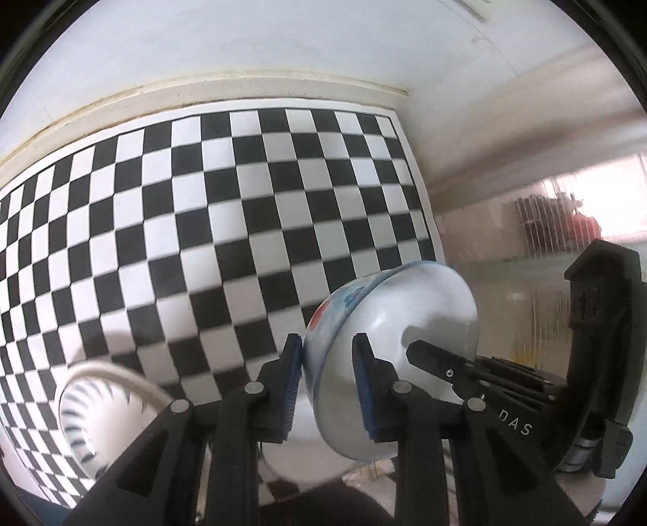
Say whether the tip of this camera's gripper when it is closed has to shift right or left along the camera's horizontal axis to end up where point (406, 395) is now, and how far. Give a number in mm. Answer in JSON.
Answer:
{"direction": "right", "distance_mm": 28}

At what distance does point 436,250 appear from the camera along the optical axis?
1.092 feet

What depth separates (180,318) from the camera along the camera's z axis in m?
0.205

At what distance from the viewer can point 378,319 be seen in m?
0.158

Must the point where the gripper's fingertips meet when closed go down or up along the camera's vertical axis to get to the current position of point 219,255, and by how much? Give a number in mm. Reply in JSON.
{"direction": "up", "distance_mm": 51}

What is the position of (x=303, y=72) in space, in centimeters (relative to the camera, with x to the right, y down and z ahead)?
(-2.3, -22.9, 21.6)

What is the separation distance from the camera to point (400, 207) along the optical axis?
312 millimetres

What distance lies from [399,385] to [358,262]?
0.687 feet

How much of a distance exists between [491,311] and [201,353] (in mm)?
471

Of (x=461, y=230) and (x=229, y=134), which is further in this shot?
(x=461, y=230)

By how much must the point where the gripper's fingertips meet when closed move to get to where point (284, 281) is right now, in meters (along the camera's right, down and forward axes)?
(-0.039, -0.026, 0.117)

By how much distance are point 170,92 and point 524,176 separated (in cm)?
45.6

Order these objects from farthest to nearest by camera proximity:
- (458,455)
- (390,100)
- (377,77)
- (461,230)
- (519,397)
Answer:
(461,230), (390,100), (377,77), (519,397), (458,455)

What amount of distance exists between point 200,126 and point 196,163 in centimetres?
5.0

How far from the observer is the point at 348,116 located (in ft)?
0.962

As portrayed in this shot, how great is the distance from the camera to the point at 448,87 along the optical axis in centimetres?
26.0

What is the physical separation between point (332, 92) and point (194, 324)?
0.316 m

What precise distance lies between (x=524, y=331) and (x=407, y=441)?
433mm

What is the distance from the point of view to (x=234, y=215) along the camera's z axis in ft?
0.763

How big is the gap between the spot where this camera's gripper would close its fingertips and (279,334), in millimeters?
121

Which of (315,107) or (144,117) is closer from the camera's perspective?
(144,117)

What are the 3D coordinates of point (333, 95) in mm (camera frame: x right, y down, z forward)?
(14, -234, 267)

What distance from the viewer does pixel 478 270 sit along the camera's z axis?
40.2 cm

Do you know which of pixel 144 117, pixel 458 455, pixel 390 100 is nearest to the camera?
pixel 458 455

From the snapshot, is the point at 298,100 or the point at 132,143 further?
the point at 298,100

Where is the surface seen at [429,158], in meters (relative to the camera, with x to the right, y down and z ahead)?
(0.176, -0.189, 0.354)

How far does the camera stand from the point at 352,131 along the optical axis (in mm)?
294
